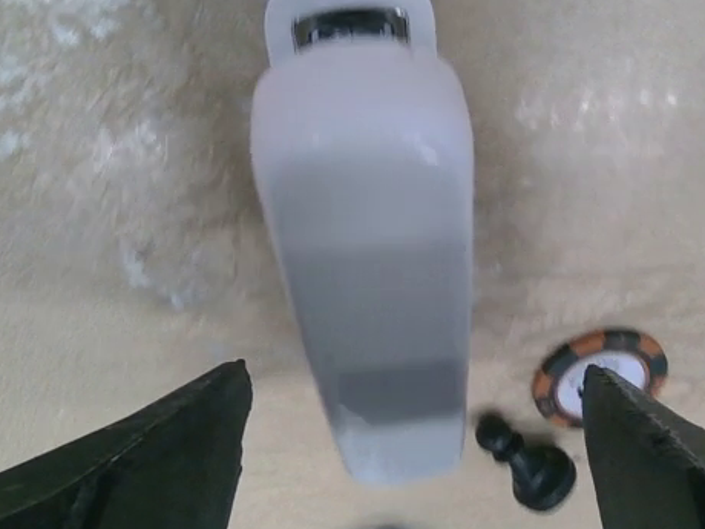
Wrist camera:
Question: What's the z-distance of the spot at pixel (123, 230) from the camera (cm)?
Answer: 15.1

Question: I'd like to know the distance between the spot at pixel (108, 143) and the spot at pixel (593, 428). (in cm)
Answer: 11.3

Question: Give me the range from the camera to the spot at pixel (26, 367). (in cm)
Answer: 17.4

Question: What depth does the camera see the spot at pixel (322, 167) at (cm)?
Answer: 8.0

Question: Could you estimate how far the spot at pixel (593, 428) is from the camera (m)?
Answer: 0.130

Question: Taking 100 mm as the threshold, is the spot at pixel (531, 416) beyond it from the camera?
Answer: yes

